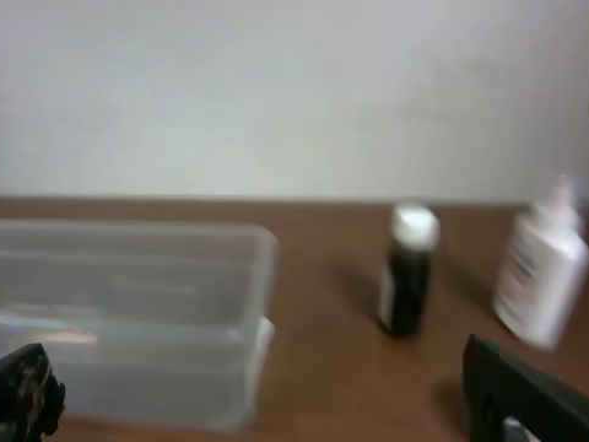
Query: With the dark bottle as the reference, is the container located at (139, 296) to its left or right in the image?
Result: left
Query: If someone slid the dark bottle over to the container located at (139, 296), would it travel up or down in the frame?
Result: down
Query: Is the gripper opening of 3 inches wide enough to fit around the dark bottle?
Result: Yep
